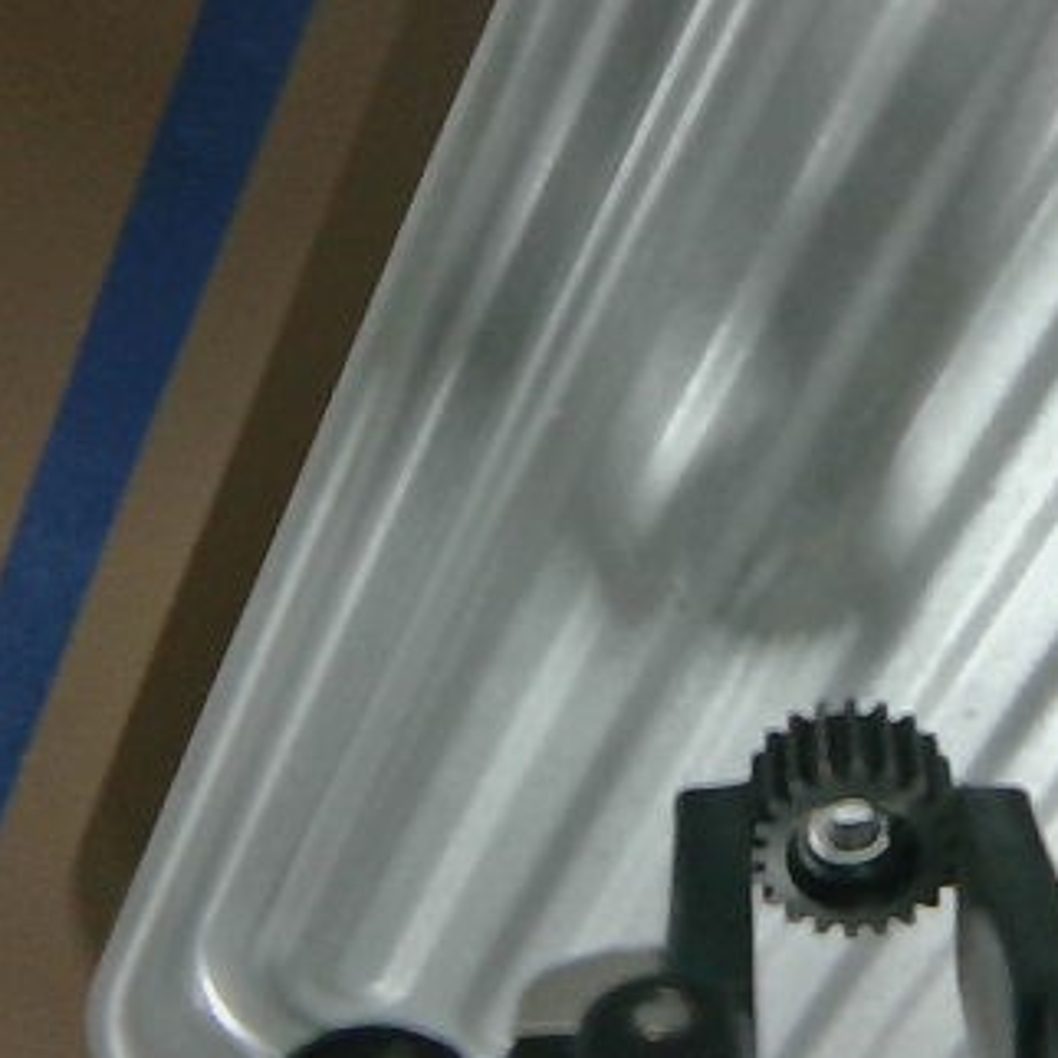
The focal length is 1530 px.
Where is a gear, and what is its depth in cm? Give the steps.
Location: (852, 786)
Opposite edges: (852, 704), (852, 934)
Apparent size = 934 - 704 = 230 px
Actual size ~ 2.2 cm
Distance from the camera = focal length * actual size / apparent size = 1530 * 2.2 / 230 = 14.6 cm
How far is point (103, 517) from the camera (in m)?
0.171
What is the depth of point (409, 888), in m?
0.188
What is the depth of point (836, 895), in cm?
15.2
